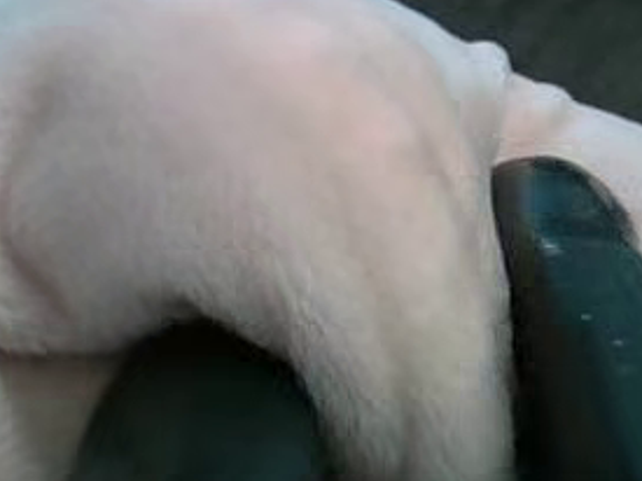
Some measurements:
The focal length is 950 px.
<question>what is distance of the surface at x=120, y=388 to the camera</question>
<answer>Looks like 6.3 cm.</answer>
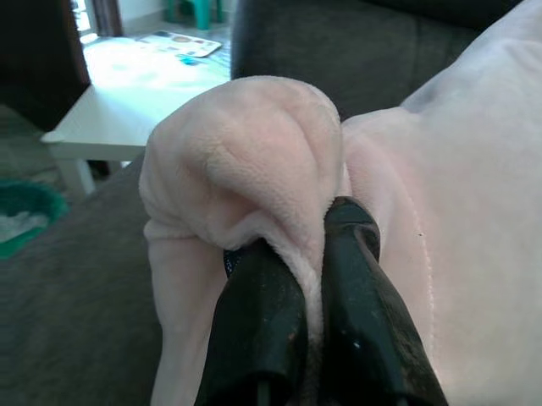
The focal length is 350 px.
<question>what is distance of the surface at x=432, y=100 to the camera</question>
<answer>Looks like 17.2 cm.</answer>
